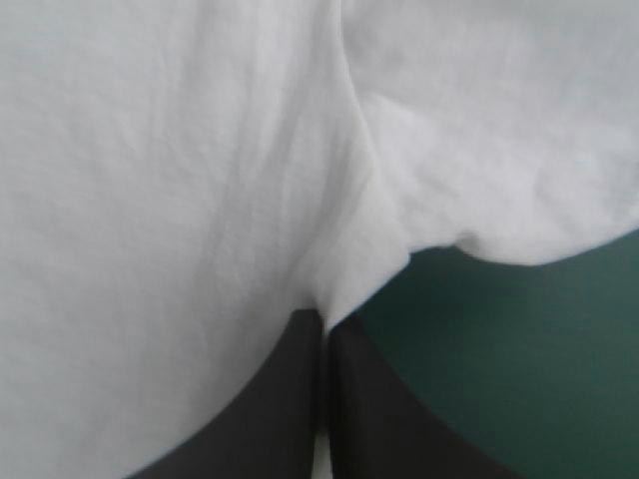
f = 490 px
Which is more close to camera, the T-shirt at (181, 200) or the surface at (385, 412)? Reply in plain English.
That's the surface at (385, 412).
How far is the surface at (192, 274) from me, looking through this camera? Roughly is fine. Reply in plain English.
Looks like 143mm.
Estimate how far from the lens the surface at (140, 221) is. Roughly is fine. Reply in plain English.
Maybe 140mm.
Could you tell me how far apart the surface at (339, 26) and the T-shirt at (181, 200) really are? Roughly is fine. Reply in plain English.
Around 64mm, point to point.
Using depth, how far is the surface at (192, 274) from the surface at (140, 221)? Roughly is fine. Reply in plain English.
I get 21mm.
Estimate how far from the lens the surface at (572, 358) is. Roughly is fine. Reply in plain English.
Roughly 141mm.
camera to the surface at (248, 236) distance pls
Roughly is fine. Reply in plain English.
I'd estimate 138mm.
